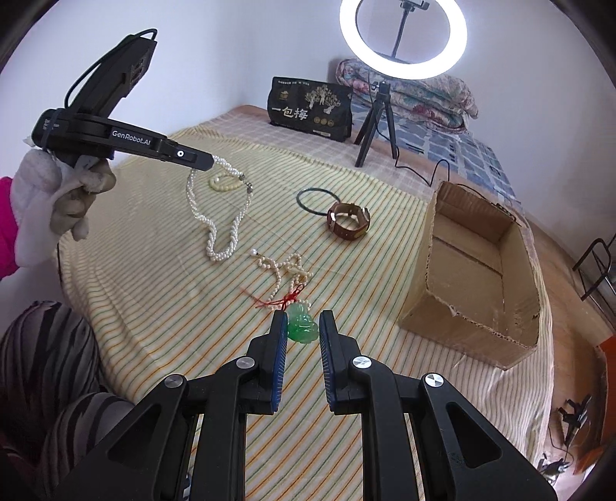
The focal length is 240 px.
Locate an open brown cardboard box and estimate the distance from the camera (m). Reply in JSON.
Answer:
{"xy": [477, 270], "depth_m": 0.277}

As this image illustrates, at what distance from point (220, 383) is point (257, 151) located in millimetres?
476

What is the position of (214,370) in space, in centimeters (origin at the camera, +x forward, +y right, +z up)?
(18.1, -7.8, -10.0)

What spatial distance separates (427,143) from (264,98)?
2.090ft

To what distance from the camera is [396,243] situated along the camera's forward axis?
0.994ft

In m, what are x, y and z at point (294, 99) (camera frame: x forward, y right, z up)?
(0.523, -0.022, 0.409)

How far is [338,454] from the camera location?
139 mm

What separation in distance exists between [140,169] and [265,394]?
1.715ft

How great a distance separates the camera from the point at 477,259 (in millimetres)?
289

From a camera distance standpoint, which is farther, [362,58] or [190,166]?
[362,58]

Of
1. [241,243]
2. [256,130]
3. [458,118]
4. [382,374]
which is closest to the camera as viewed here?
[382,374]

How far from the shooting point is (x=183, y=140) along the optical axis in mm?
484

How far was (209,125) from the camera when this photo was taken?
22.54 inches

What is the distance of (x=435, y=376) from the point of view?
0.062 metres

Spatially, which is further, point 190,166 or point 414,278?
point 414,278

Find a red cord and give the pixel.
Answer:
[292, 296]

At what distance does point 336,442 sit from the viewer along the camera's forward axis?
5.78 inches

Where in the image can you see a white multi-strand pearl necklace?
[216,216]

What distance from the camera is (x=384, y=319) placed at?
0.751 ft

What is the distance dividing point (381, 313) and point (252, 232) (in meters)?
0.182

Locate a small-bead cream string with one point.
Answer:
[284,266]
